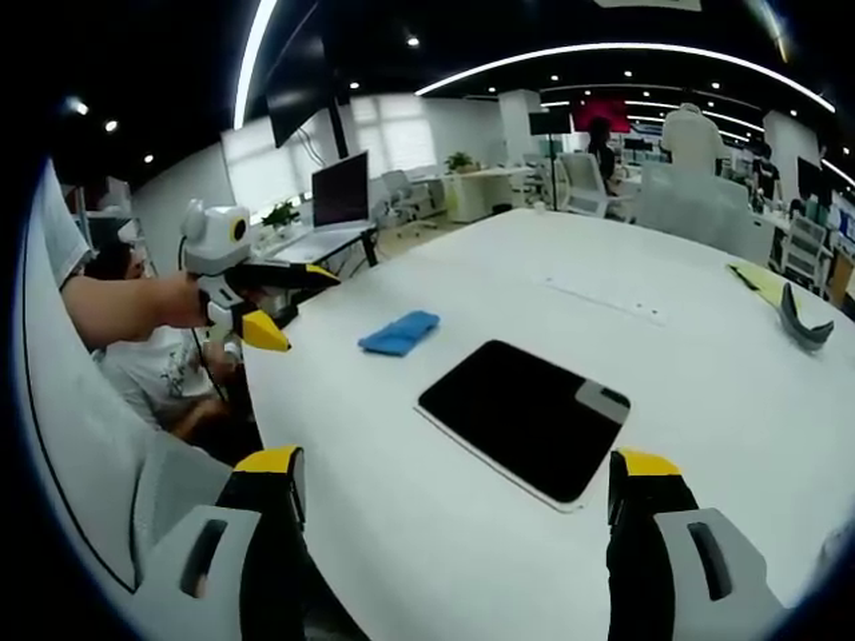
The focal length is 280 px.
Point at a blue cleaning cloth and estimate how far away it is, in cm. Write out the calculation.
Location: (402, 334)
Edge pixels: (374, 351), (439, 316)
Span in the image = √((439 − 374)² + (351 − 316)²) = 74 px
Actual span ≈ 12.4 cm
Distance from the camera = focal length × actual span ÷ span in the image = 280 × 12.4 ÷ 74 = 46.9 cm
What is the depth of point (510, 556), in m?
0.175
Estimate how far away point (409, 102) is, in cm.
396.6
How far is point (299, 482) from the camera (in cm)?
8.2
